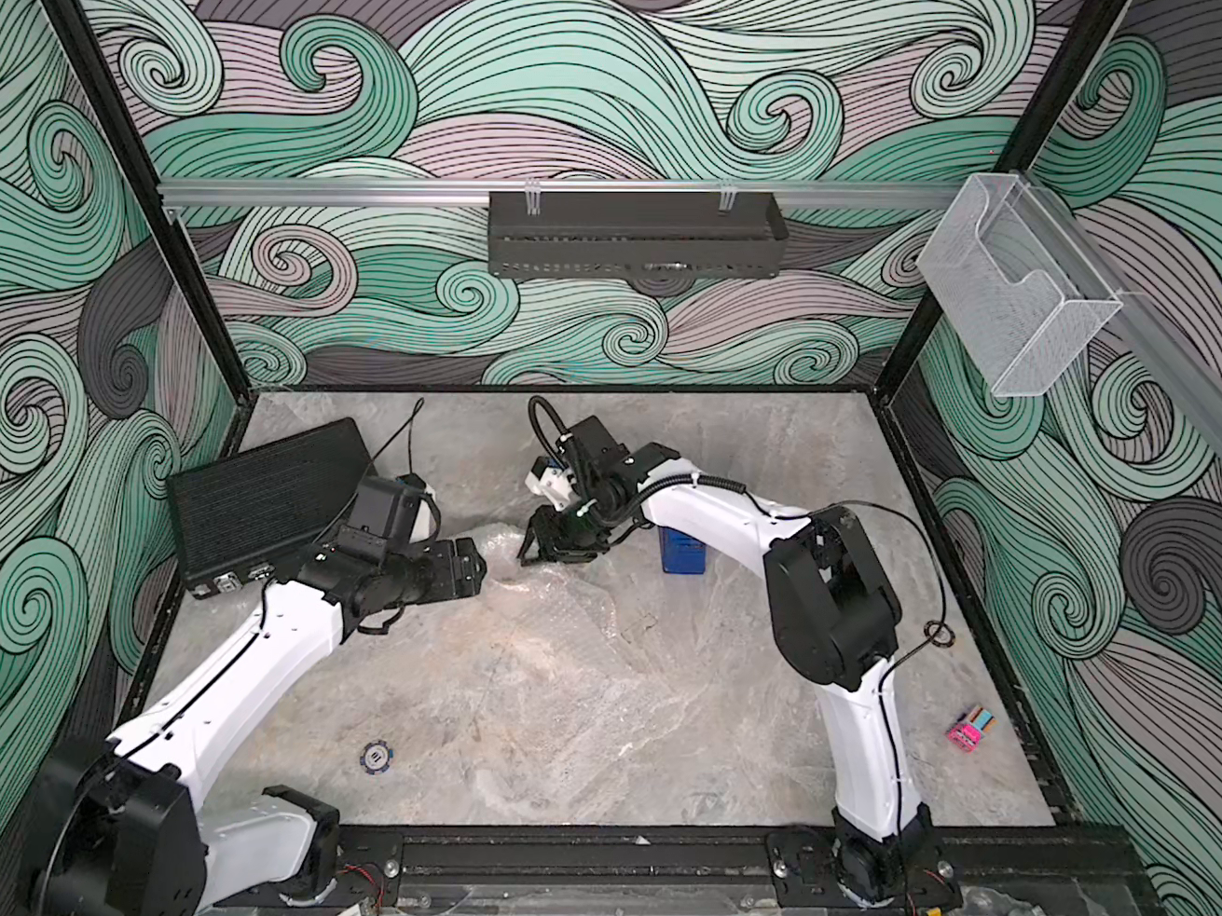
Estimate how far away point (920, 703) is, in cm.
87.2
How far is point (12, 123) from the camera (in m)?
0.737
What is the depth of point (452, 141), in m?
0.941
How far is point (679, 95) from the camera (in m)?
0.887
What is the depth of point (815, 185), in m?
0.981
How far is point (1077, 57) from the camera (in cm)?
82.3
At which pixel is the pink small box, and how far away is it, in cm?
(965, 733), 82.3 cm
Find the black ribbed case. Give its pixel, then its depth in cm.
(240, 519), 98.4 cm
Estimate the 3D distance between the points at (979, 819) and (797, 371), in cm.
73.8
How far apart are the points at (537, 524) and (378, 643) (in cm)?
29.0
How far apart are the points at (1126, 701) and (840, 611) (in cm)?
50.0
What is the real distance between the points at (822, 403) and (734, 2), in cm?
66.2
